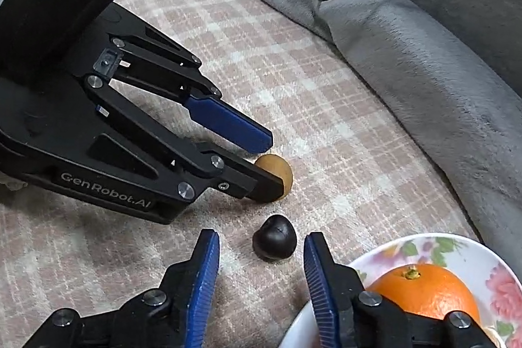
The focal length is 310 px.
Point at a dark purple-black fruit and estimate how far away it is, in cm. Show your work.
Position in the image: (276, 237)
Edges: (260, 258), (291, 223)
Apparent span = √((291 - 260)² + (258 - 223)²) = 47 px
True span ≈ 2.5 cm
Distance = focal length · true span / apparent span = 310 · 2.5 / 47 = 16.5 cm
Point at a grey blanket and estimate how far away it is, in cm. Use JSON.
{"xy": [518, 187], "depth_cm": 15.3}
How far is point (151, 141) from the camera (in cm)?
11.5
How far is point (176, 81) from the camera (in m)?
0.162
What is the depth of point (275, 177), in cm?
16.2
